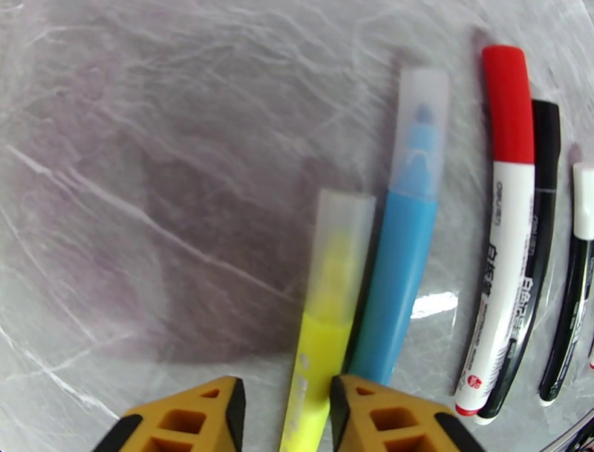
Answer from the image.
What is the true length of the frosted cap at (x=341, y=238), not its size in pixels?
3.5 cm.
what's the real distance the black pen at (x=540, y=244) to the blue pen at (x=394, y=297)
6.1 cm.
